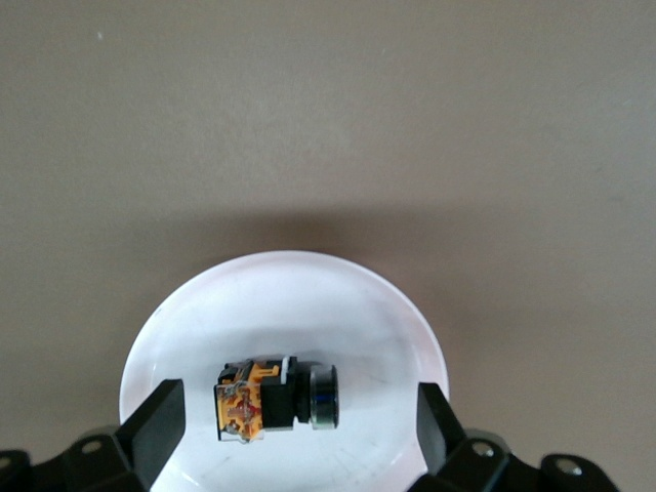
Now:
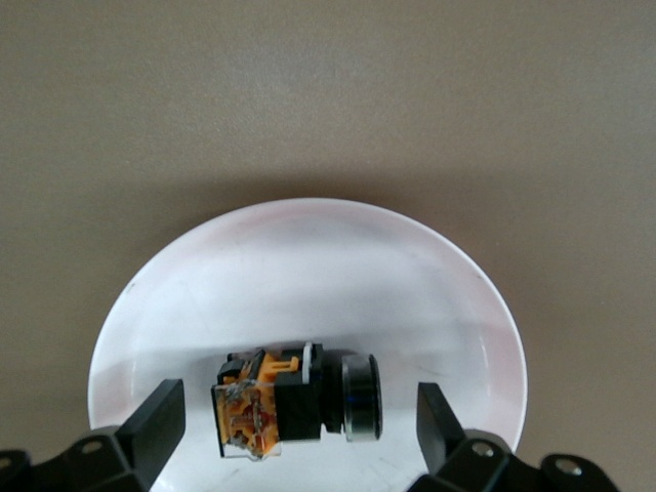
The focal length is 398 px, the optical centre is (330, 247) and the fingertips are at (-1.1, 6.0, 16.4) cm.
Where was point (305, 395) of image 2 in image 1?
[283, 393]
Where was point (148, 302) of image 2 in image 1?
[167, 323]
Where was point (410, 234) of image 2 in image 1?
[362, 277]
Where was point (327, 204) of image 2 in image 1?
[302, 255]
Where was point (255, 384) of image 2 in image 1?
[246, 384]
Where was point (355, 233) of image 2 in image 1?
[322, 274]
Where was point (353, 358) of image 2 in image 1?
[319, 367]
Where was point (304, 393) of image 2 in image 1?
[282, 392]
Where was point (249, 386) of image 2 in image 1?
[242, 386]
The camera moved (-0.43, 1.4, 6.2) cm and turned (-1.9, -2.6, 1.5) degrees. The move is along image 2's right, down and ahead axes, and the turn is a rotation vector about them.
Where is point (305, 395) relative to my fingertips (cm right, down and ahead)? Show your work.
Same point in image 1: (283, 393)
Lens distortion: small
Without the rotation = (283, 393) rotated by (1.9, 2.6, -1.5) degrees = (305, 379)
Shift in y = 379 − 395 = -16 px
Pixels from centre = 379 − 247 = 132 px
Depth = (focal length × move down − pixels from centre × move ahead) / shift = (398 × 1.4 − 132 × 6.2) / (-16) = (557.2 − 818.4) / (-16) = -261.2 / (-16) = 16.3 cm
Right of the camera = (x − centre x) × depth / focal length = (305 − 330) × 16.3 / 398 = -1.0 cm
Down from the camera = (y − centre y) × depth / focal length = (395 − 247) × 16.3 / 398 = 6.1 cm
From the fingertips = (right, down, depth) − fingertips = (-1.0, 6.1, 16.3) − (-1.1, 6.0, 16.4) = (0.1, 0.1, -0.1) cm
Between the fingers? yes
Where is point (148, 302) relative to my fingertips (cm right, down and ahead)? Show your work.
Same point in image 1: (167, 323)
Lens distortion: small
Without the rotation = (167, 323) rotated by (1.9, 2.6, -1.5) degrees = (190, 312)
Shift in x = 190 − 148 = 42 px
Pixels from centre = 190 − 330 = -140 px
Depth = (focal length × move right − pixels from centre × move ahead) / shift = (398 × (-0.43) − (-140) × 6.2) / 42 = (-171.14 − (-868)) / 42 = 696.86 / 42 = 16.6 cm
Right of the camera = (x − centre x) × depth / focal length = (148 − 330) × 16.6 / 398 = -7.6 cm
Down from the camera = (y − centre y) × depth / focal length = (302 − 247) × 16.6 / 398 = 2.3 cm
From the fingertips = (right, down, depth) − fingertips = (-7.6, 2.3, 16.6) − (-1.1, 6.0, 16.4) = (-6.5, -3.7, 0.2) cm
Between the fingers? no
